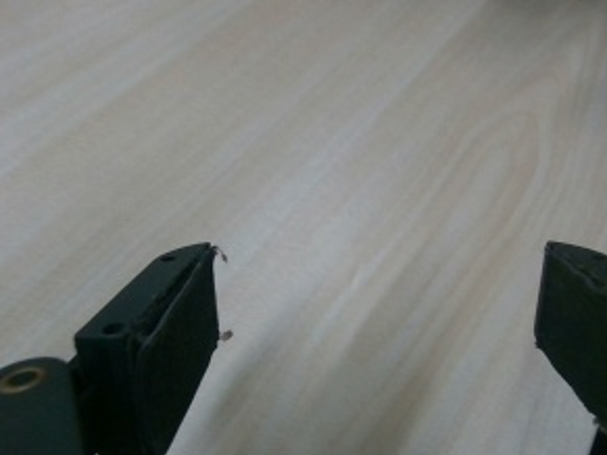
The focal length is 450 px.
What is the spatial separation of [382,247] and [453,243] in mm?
24

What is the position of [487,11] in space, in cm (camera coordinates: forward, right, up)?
(21.4, 8.9, 10.5)

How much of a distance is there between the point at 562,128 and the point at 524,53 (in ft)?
0.148

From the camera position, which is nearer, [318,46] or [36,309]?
[36,309]

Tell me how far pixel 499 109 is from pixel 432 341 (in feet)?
0.345

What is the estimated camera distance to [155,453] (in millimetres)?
65

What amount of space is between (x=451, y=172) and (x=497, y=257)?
0.036 metres

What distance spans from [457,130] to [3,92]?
167 mm

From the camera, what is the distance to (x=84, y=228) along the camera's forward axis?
0.143 metres

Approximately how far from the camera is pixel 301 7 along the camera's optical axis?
0.206m

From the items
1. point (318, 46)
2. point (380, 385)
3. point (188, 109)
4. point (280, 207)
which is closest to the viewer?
point (380, 385)

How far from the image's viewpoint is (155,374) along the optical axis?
0.067 meters

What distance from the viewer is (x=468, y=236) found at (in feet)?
0.487

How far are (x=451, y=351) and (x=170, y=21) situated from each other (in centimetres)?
17.1

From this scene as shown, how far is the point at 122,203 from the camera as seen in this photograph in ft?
0.487

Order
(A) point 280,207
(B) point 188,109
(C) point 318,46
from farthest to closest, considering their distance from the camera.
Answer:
1. (C) point 318,46
2. (B) point 188,109
3. (A) point 280,207

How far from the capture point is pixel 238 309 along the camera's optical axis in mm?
132

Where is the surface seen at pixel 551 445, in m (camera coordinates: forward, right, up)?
(0.115, 0.067, -0.059)

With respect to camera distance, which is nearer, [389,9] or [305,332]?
[305,332]

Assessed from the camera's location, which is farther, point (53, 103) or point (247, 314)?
point (53, 103)

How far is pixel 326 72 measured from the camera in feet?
0.608

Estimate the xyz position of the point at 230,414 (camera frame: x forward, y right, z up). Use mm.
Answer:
(117, -19, -48)

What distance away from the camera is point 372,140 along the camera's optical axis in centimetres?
16.7
